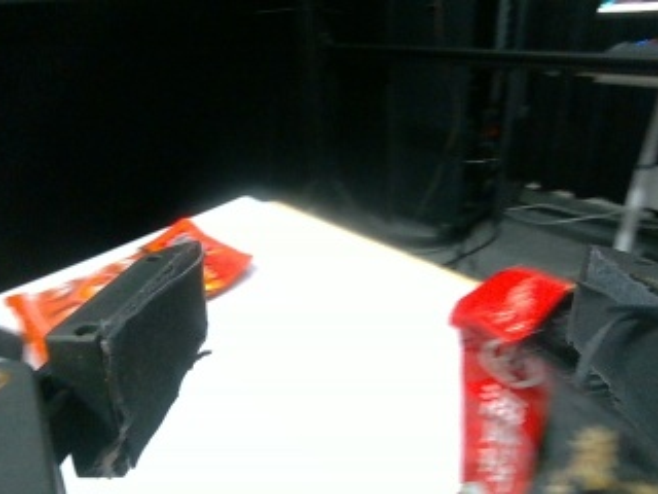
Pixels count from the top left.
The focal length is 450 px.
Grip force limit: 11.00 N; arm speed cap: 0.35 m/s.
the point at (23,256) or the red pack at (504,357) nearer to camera the red pack at (504,357)
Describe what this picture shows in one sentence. Dark gripper fingers reach over a white tabletop with shiny red and orange-red packets on it, against a dark background with cables on the floor.
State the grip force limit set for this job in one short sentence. The grip force limit is 11.00 N.
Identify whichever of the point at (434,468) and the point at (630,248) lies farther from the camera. the point at (630,248)
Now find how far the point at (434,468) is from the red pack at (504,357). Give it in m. 0.19 m
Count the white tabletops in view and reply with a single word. One
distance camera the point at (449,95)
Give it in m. 1.49 m
